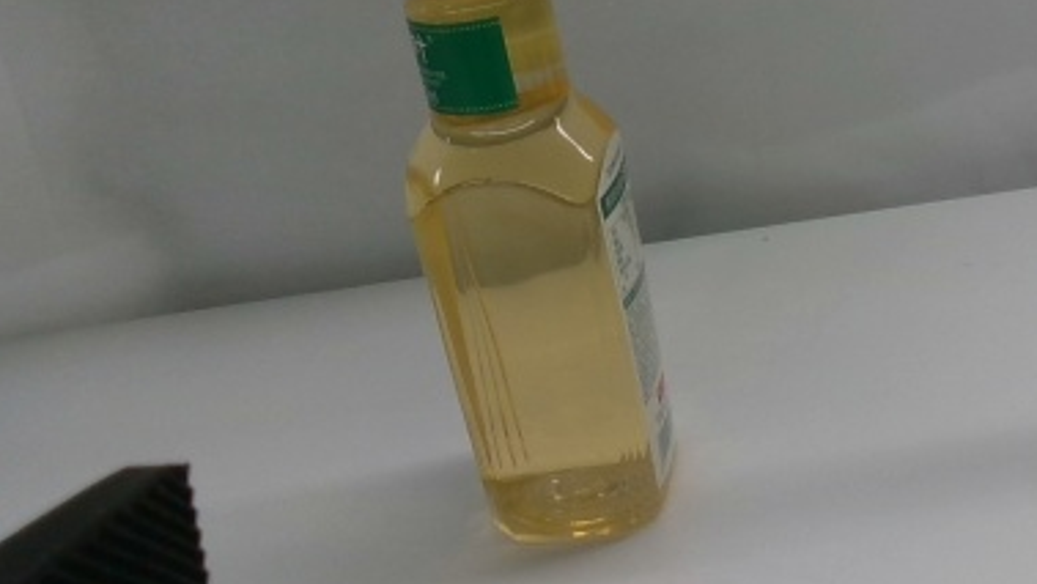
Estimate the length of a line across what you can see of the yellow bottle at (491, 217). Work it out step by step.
Actual span ≈ 6.4 cm
Opposite edges: (416, 230), (632, 193)
Apparent span = √((632 - 416)² + (230 - 193)²) = 219 px
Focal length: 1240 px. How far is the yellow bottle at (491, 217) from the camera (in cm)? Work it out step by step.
Distance = focal length · actual span / apparent span = 1240 · 6.4 / 219 = 36.2 cm
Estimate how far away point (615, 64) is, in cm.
56.9
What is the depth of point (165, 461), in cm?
47.8
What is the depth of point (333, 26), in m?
0.55
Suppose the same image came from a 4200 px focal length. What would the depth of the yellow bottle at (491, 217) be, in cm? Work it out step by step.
Distance = focal length · actual span / apparent span = 4200 · 6.4 / 219 = 122.7 cm
